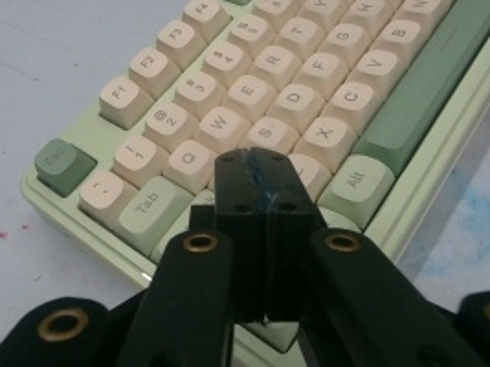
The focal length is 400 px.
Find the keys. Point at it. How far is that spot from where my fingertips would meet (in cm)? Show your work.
Where the fingertips would meet: at (245, 192), depth ≈ 10.8 cm
Keys: at (270, 134), depth ≈ 14.7 cm
Forward = object depth − fingertip depth = 14.7 − 10.8 = 3.9 cm
Right of the fingertips ≈ 1.1 cm
Down from the fingertips ≈ -2.3 cm
Total distance = √(forward² + right² + down²) = √(3.9² + 1.1² + (-2.3)²) = 4.7 cm
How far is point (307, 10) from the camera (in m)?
0.17
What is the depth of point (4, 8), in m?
0.31
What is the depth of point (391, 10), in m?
0.17
